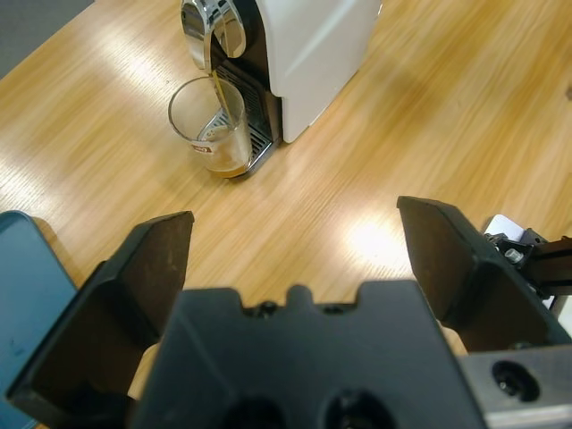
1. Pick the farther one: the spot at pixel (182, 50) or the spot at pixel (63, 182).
the spot at pixel (182, 50)
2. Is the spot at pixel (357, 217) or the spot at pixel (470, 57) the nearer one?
the spot at pixel (357, 217)
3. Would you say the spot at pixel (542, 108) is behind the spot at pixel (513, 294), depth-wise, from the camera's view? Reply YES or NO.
YES
